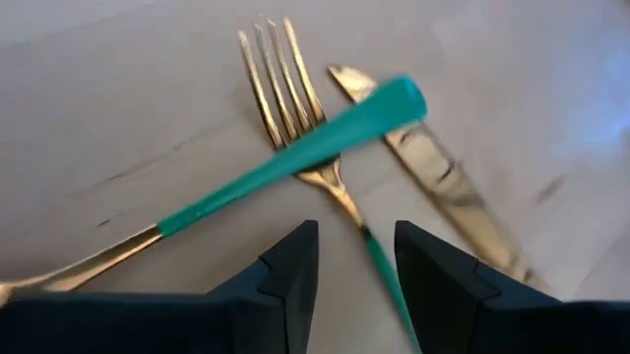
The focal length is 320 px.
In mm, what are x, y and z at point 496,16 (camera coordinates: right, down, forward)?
(80, -73, 141)

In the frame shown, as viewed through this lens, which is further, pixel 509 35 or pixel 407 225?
pixel 509 35

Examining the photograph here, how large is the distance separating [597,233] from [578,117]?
0.05 metres

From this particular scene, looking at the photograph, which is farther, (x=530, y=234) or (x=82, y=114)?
(x=530, y=234)

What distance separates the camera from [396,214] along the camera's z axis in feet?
0.36

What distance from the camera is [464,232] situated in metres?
0.12

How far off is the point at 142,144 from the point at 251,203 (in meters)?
0.04

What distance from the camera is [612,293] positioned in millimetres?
135

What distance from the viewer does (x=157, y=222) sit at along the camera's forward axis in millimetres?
90

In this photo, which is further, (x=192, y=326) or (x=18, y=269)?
(x=18, y=269)

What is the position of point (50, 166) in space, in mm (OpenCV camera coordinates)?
(-72, -4, 85)

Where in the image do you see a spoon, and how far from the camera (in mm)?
[294, 152], 99 mm

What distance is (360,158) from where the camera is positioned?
0.11 metres

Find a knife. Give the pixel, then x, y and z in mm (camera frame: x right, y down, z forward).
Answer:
(439, 187), at (44, 3, 116)

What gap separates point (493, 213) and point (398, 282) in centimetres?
4.8

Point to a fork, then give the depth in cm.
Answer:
[324,176], 10.3 cm

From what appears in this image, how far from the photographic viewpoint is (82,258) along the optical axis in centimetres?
8.3

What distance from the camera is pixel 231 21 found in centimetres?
10.8

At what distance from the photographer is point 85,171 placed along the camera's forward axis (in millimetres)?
87

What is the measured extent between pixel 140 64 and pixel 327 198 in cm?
7.1
